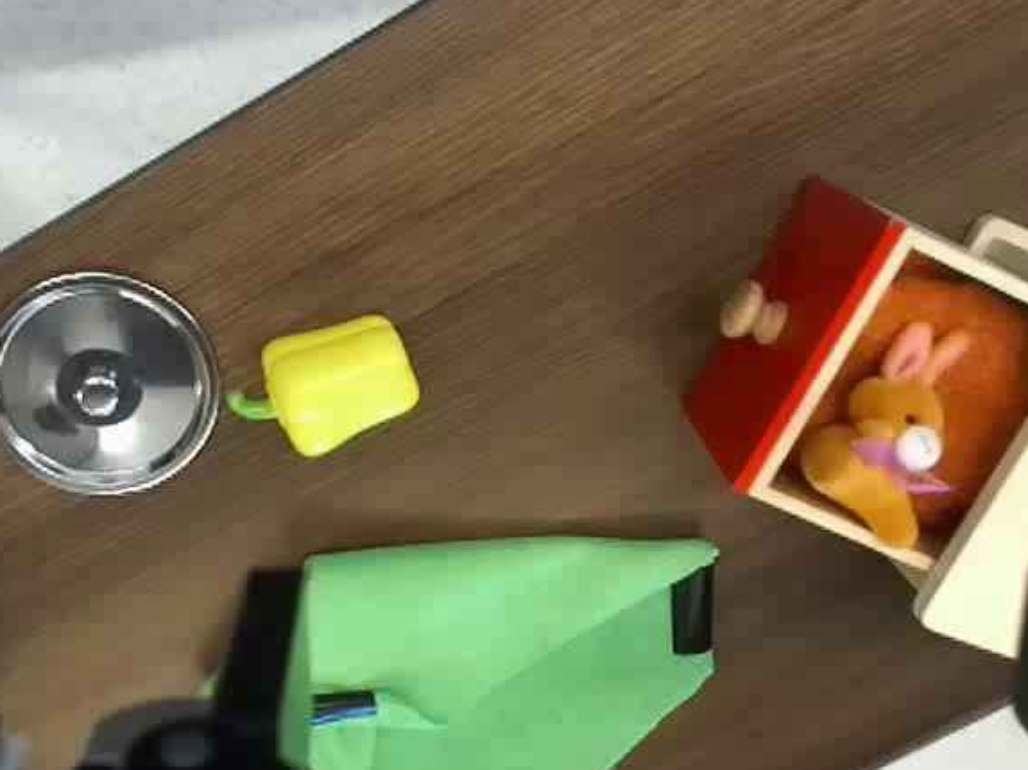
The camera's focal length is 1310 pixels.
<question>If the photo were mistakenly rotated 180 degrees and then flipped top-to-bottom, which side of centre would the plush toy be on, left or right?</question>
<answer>Left</answer>
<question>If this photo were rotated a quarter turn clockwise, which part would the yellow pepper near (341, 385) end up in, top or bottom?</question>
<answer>Top</answer>
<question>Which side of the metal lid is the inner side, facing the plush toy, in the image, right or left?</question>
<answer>Right</answer>
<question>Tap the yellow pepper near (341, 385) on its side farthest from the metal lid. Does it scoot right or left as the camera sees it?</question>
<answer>Left</answer>
